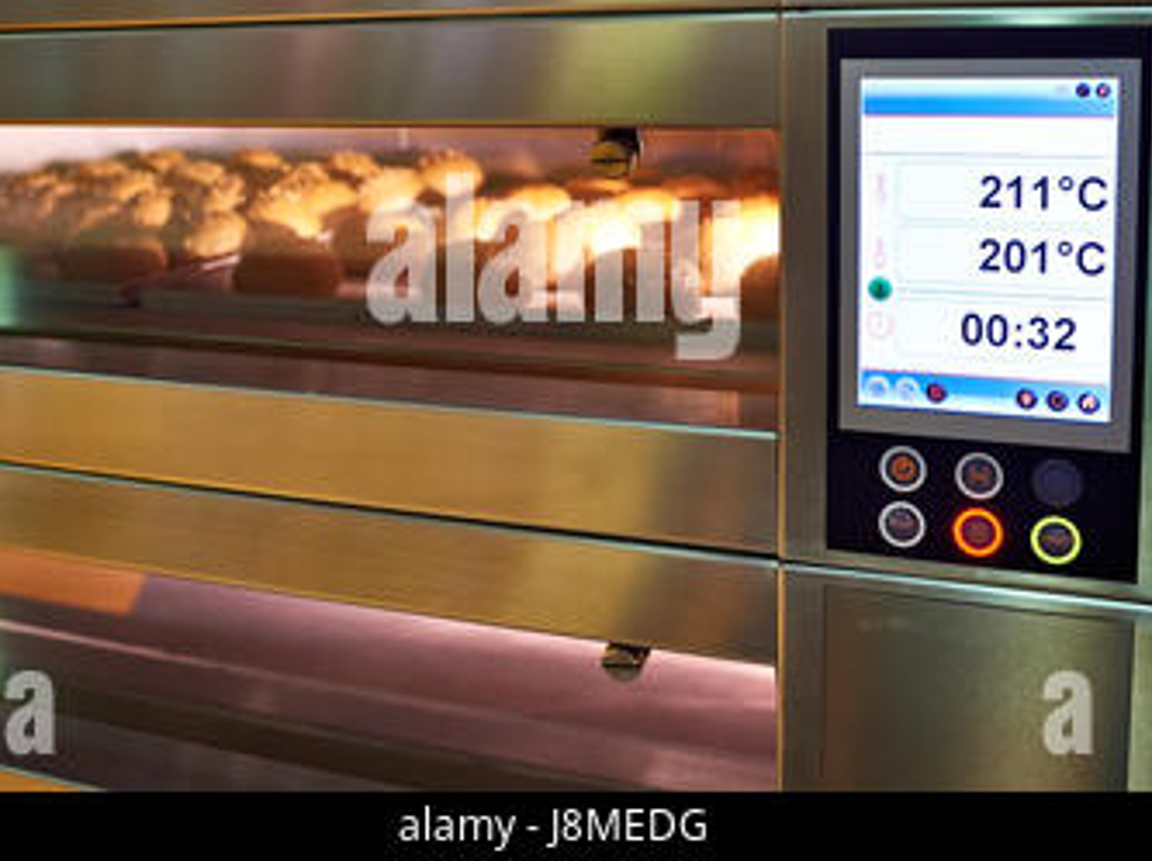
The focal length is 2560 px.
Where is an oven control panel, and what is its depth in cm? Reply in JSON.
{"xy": [987, 299], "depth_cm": 133.3}
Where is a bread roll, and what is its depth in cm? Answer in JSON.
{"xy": [112, 254], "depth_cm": 177.8}
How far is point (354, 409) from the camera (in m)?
1.518
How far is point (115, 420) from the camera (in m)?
1.610
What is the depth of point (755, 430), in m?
1.406
